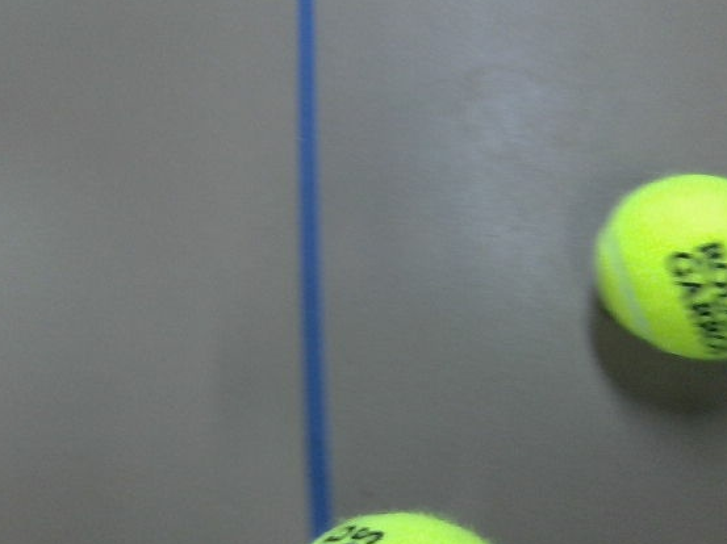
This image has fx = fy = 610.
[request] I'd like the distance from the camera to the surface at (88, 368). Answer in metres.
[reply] 0.332 metres.
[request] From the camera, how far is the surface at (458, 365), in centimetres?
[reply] 28.5 centimetres.
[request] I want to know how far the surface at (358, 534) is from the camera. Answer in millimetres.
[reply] 148 millimetres.
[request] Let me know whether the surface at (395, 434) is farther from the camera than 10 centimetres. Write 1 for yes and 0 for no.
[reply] 1
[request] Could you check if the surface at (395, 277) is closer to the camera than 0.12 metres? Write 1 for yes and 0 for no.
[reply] 0
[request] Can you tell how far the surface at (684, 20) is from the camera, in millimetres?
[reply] 319 millimetres.
